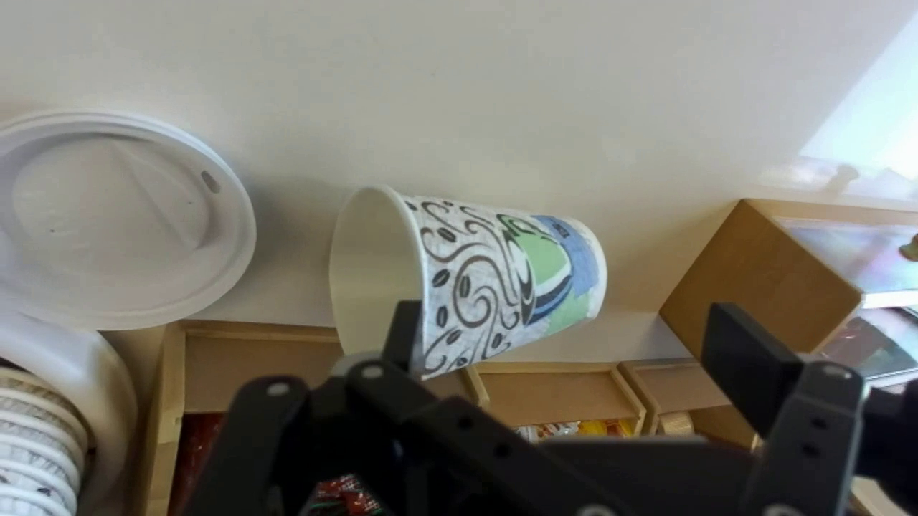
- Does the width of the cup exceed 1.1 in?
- yes
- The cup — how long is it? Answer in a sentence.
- I make the cup about 5.2 in.
